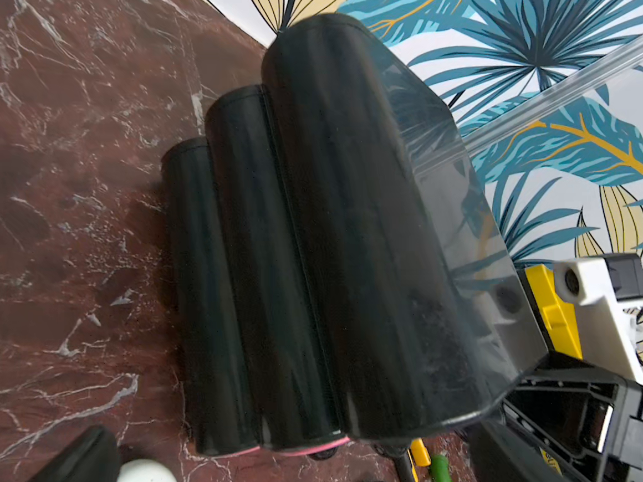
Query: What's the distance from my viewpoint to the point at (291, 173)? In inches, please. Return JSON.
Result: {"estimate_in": 7.4}
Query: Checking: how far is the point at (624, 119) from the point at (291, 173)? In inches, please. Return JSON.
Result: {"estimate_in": 32.6}
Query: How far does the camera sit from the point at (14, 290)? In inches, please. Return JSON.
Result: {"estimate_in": 7.6}
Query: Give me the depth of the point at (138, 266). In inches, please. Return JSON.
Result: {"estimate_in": 10.0}
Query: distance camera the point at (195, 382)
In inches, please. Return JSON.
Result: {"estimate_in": 8.0}
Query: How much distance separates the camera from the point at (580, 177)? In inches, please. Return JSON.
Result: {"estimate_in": 30.6}
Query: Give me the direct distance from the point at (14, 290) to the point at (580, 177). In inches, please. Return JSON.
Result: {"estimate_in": 35.6}
